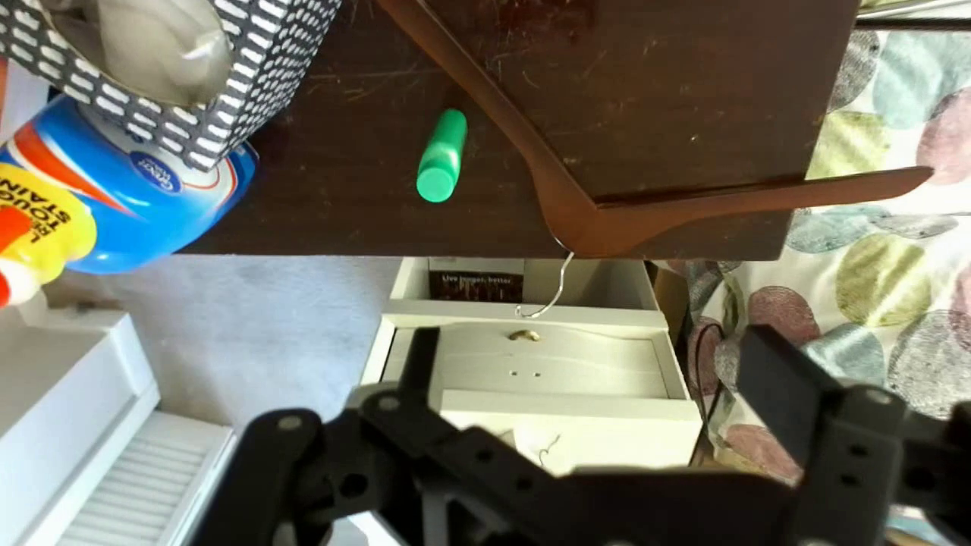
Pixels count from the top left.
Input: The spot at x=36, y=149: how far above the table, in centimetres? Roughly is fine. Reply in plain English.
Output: It's 14cm up.
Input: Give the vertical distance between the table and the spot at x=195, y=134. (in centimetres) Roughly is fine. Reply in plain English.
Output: It's 13cm up.
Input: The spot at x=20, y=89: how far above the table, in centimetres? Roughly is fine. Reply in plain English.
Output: It's 6cm up.
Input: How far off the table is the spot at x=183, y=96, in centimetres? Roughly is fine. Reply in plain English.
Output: It's 12cm up.
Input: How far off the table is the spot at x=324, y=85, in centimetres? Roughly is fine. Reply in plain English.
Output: Its height is 0cm.
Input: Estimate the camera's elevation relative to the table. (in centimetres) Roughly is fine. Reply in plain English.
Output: It's 40cm up.
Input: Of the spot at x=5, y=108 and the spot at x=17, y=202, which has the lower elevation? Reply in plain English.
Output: The spot at x=5, y=108 is lower.
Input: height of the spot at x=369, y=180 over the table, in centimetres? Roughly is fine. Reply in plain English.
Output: It's 0cm up.
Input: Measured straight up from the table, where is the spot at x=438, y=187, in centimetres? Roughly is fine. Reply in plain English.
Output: It's 10cm up.
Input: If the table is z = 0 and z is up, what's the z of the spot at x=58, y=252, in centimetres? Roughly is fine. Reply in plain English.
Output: Its height is 17cm.
